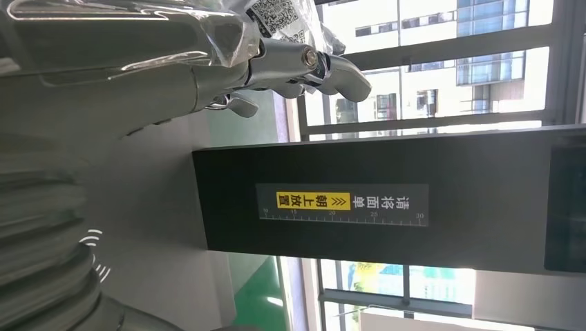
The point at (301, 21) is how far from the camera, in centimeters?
28.4

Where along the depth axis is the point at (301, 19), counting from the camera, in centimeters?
28.3

